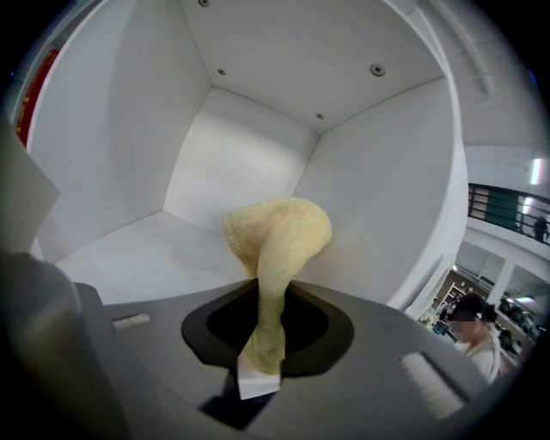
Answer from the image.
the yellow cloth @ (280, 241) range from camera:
9.8 centimeters.
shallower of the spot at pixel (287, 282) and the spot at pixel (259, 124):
The spot at pixel (287, 282).
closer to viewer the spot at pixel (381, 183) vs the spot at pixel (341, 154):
The spot at pixel (381, 183).
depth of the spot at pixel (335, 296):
7.0 centimeters.
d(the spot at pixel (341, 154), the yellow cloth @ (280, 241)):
14.9 centimeters.
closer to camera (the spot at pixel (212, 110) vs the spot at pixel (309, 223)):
The spot at pixel (309, 223).
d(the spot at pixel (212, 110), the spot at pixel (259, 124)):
10.1 centimeters.
